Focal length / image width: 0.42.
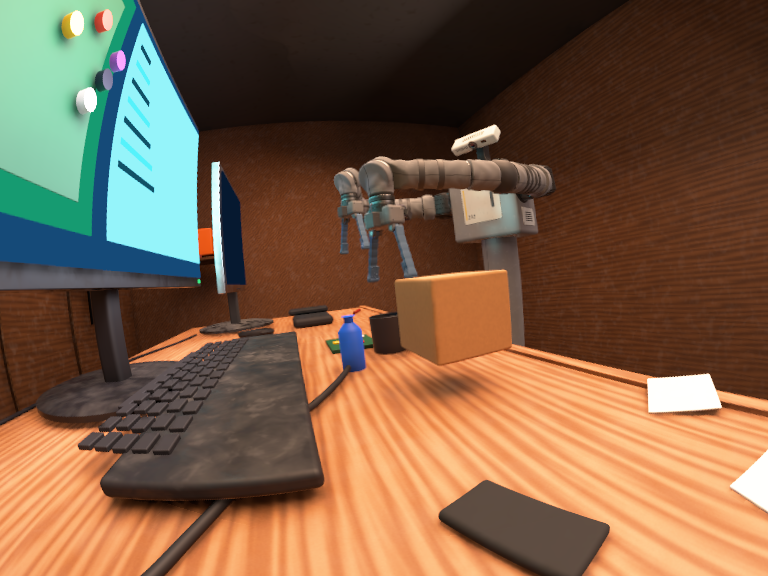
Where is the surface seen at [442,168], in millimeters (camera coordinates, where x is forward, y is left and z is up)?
(718, -140, 286)

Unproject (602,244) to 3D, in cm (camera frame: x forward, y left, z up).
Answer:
(182.8, -150.5, 30.0)

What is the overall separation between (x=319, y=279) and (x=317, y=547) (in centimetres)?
279.2

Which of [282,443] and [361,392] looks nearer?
[282,443]

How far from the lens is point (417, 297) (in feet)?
1.502

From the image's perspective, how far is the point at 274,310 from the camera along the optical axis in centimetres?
278.2

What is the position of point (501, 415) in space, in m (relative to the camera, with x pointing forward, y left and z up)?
(0.363, -0.148, -0.161)

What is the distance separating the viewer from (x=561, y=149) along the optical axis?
2.018 metres

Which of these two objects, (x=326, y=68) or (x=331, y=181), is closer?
(x=326, y=68)

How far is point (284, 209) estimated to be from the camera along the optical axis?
279.6cm

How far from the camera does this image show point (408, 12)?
1456 mm

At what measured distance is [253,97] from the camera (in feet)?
7.216

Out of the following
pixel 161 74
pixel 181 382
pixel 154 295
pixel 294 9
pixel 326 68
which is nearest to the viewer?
pixel 181 382

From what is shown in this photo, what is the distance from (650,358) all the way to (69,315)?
3782mm

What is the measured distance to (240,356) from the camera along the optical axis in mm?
709

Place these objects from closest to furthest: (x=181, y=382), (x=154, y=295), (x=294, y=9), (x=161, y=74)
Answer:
1. (x=181, y=382)
2. (x=161, y=74)
3. (x=294, y=9)
4. (x=154, y=295)

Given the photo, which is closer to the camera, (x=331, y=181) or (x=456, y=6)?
(x=456, y=6)

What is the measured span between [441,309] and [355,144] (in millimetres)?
2982

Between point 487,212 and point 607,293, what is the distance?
1361 mm

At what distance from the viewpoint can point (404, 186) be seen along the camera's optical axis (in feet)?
2.433

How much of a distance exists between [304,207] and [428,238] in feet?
4.182

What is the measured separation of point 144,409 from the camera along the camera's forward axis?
1.137 feet

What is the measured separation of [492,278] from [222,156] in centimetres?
301.8
